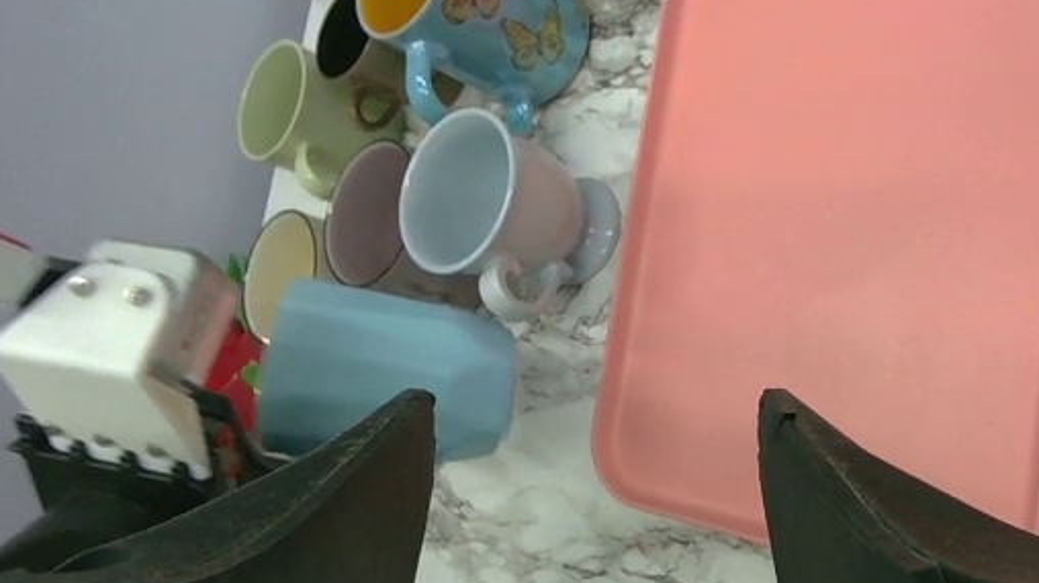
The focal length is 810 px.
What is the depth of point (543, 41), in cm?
46.9
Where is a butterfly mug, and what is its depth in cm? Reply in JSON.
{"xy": [473, 9], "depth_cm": 42.9}
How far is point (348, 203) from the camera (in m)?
0.494
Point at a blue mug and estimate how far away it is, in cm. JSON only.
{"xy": [346, 350], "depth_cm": 35.2}
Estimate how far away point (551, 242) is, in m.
0.421
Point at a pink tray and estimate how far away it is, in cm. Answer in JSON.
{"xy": [855, 197], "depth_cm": 37.2}
